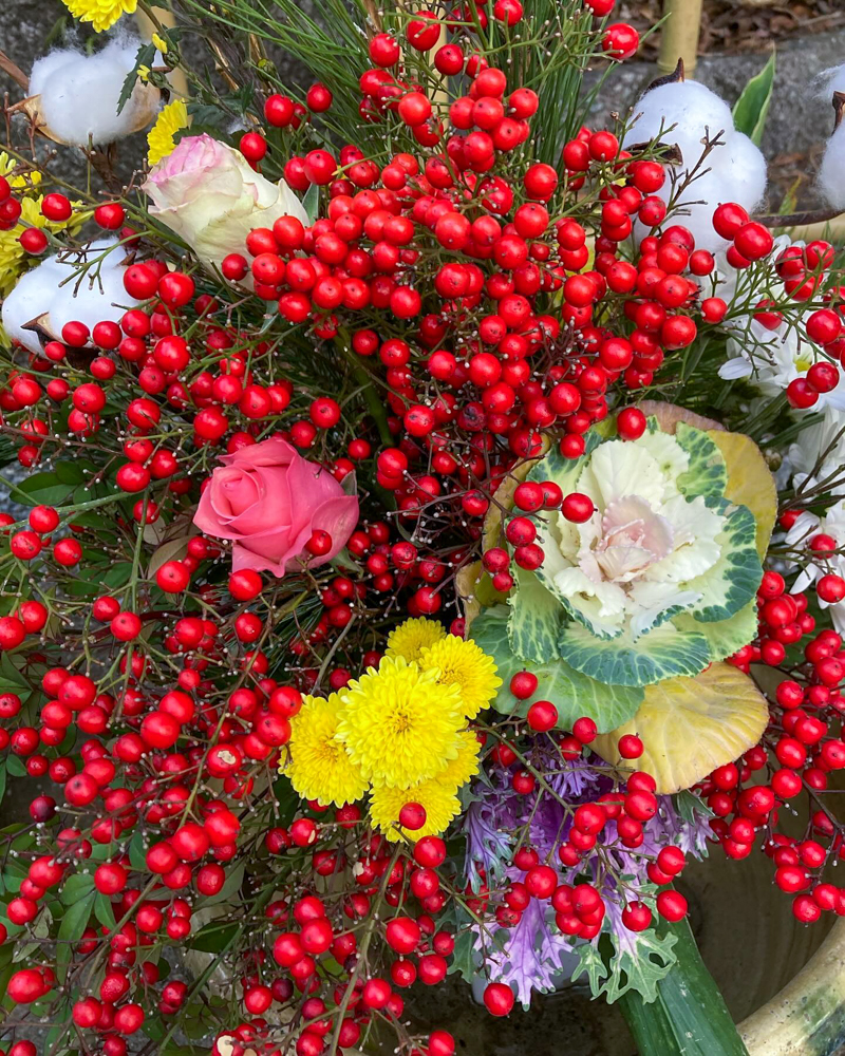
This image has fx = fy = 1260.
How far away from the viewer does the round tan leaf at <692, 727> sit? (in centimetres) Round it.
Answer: Around 45 cm.
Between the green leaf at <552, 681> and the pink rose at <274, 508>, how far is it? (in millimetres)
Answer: Around 118 mm.
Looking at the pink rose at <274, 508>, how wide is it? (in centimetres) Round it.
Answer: Around 5 cm.
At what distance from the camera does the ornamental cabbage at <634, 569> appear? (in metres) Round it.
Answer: Around 0.45 m.
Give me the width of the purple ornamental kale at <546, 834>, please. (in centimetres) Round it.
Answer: Around 9 cm.
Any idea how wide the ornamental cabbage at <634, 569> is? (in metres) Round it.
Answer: Around 0.10 m.
